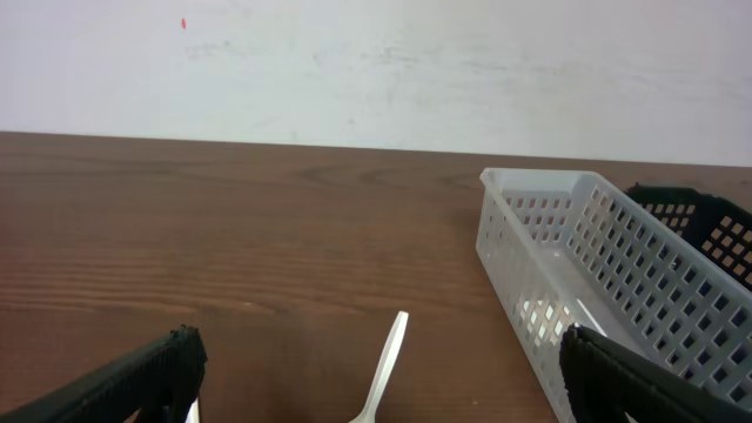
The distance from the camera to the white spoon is 31.1 cm.
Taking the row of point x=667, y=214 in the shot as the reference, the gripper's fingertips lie below it.
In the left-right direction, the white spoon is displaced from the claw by 1.5 cm to the right.
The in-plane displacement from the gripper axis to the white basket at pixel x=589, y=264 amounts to 21.3 cm to the right and 14.5 cm down.
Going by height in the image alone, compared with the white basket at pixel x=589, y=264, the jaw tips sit lower.
